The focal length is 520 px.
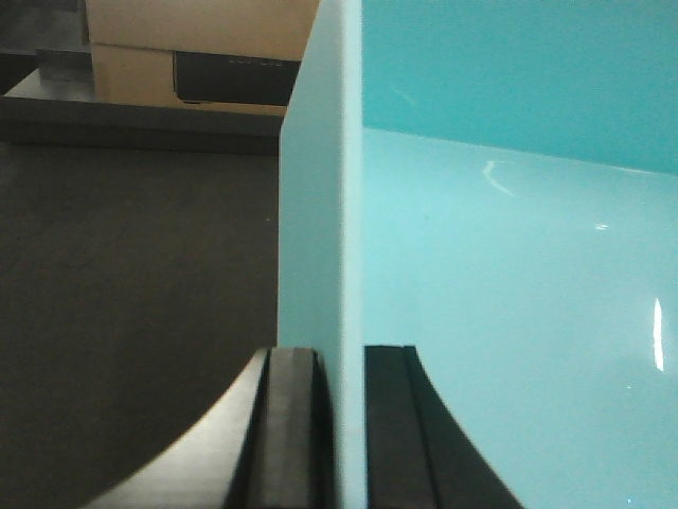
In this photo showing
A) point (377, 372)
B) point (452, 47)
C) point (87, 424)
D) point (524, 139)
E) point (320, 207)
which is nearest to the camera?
point (377, 372)

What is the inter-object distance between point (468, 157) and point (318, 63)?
0.120m

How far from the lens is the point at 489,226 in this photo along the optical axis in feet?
0.773

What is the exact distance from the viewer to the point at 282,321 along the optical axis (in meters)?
0.192

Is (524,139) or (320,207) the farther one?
(524,139)

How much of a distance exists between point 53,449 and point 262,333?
24.2 cm

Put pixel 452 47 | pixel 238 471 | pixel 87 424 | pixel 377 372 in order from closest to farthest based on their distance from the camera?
1. pixel 238 471
2. pixel 377 372
3. pixel 452 47
4. pixel 87 424

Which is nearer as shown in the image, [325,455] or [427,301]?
[325,455]

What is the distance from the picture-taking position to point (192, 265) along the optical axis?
71.5 cm

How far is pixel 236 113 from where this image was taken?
83.1 cm

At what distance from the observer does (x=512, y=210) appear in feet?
0.795

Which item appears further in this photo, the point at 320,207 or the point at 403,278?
the point at 403,278

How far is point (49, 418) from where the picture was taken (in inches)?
20.21

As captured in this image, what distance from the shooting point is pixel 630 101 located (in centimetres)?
23.9

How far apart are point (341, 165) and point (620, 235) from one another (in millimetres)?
201

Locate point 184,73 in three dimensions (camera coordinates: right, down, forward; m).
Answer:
(-0.209, -0.238, 0.786)

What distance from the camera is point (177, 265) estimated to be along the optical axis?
2.317 feet

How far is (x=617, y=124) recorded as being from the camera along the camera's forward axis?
9.74 inches

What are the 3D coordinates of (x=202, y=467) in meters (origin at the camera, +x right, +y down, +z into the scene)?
(-0.017, 0.032, 0.072)

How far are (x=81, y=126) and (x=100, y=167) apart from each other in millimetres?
77

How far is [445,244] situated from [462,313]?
3.0cm

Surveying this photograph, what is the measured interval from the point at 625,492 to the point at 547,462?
34 millimetres

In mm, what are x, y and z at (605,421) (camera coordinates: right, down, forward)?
(116, 78, 220)
